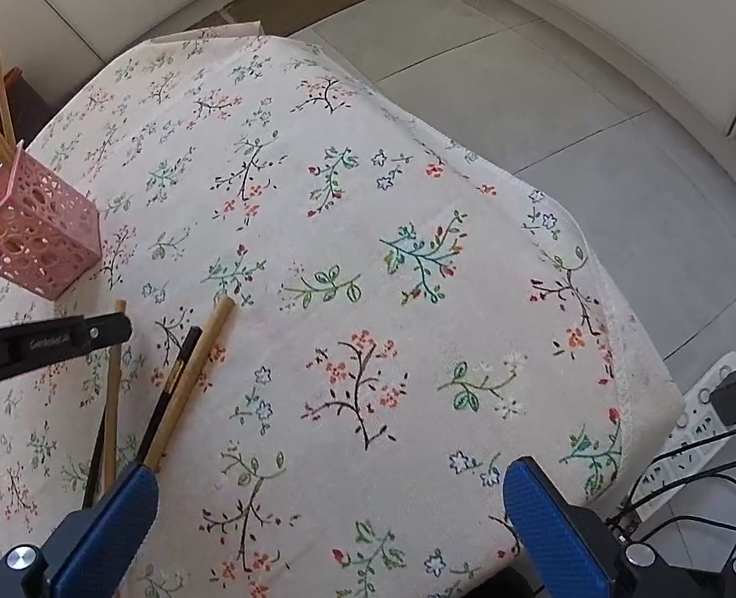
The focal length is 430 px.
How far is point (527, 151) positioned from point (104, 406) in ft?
1.87

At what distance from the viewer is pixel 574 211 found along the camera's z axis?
19.59 inches

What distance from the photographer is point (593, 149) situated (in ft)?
1.72

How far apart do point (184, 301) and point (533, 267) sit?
0.662 ft

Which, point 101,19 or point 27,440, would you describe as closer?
point 27,440

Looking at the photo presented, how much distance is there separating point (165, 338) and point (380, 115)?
20.1cm

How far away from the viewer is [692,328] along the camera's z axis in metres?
0.40

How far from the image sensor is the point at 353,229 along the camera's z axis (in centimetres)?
23.8

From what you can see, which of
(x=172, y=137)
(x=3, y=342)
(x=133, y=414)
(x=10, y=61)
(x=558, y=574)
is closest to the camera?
(x=558, y=574)

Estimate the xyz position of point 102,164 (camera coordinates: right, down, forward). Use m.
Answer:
(-0.256, -0.140, 0.353)

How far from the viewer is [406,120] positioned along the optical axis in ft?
1.01

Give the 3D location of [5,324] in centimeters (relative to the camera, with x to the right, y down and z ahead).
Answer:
(-34.9, 1.4, 31.0)

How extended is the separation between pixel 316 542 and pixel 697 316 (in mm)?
486

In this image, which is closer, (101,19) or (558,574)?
(558,574)

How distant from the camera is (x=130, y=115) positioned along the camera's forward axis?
37.8cm

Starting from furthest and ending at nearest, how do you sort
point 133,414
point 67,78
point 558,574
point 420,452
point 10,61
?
point 67,78 > point 10,61 > point 133,414 > point 420,452 > point 558,574

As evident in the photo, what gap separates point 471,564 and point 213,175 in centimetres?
29.0

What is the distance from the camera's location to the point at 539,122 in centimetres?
56.3

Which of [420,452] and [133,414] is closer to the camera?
[420,452]

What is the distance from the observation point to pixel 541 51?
2.048 ft

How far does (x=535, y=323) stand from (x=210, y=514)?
0.615 feet

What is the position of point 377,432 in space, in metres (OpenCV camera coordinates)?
(0.005, 0.060, 0.191)

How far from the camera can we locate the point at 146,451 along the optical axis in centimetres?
21.1
